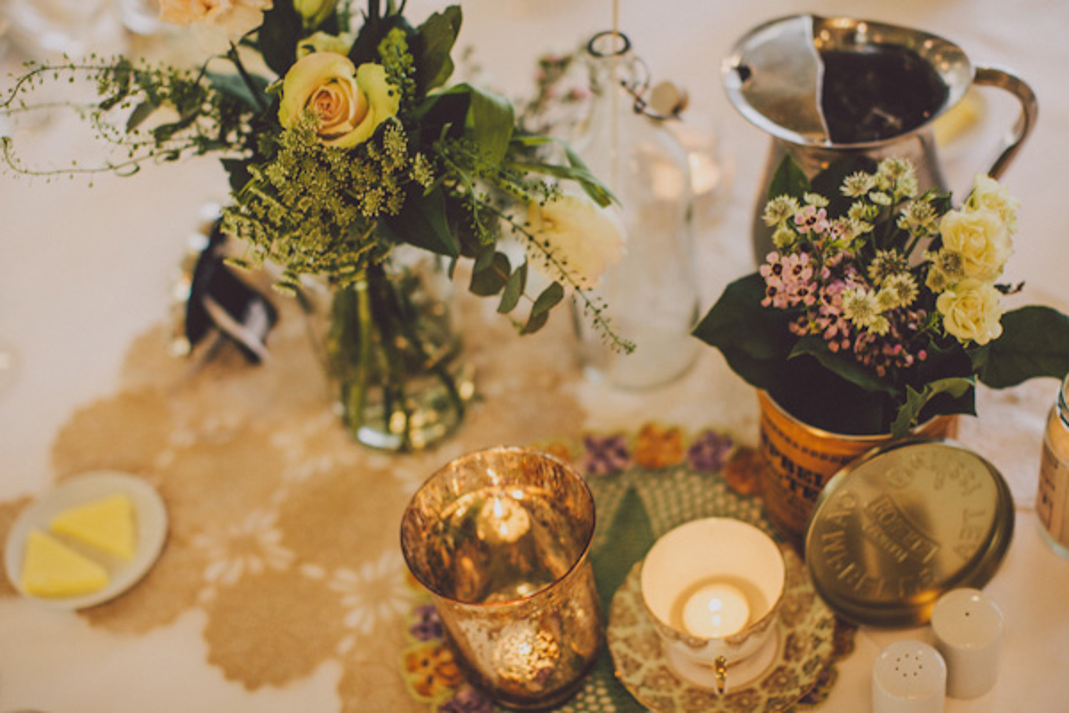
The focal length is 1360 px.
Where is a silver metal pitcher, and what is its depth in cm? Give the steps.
Location: (856, 97)
Edge pixels: (727, 90), (1034, 104)
Apparent span = √((1034 - 727)² + (104 - 90)²) = 307 px
Physical span ≈ 16.8 cm
Distance from the camera = focal length × physical span / apparent span = 1360 × 16.8 / 307 = 74.4 cm
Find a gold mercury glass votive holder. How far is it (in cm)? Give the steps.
Location: (510, 571)
Edge pixels: (476, 451), (546, 706)
Apparent span = √((546 - 476)² + (706 - 451)²) = 264 px
Physical span ≈ 13.8 cm
Distance from the camera = focal length × physical span / apparent span = 1360 × 13.8 / 264 = 71.1 cm
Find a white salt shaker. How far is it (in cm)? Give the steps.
Location: (968, 640)
Edge pixels: (964, 589), (973, 697)
Apparent span = √((973 - 964)² + (697 - 589)²) = 108 px
Physical span ≈ 5.3 cm
Distance from the camera = focal length × physical span / apparent span = 1360 × 5.3 / 108 = 66.7 cm
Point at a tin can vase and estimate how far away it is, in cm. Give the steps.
Location: (813, 460)
Edge pixels: (761, 482), (955, 416)
Apparent span = √((955 - 761)² + (482 - 416)²) = 205 px
Physical span ≈ 10.6 cm
Distance from the camera = focal length × physical span / apparent span = 1360 × 10.6 / 205 = 70.3 cm
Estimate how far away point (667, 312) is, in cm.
87.1
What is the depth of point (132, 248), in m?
0.99
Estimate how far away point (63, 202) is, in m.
1.03
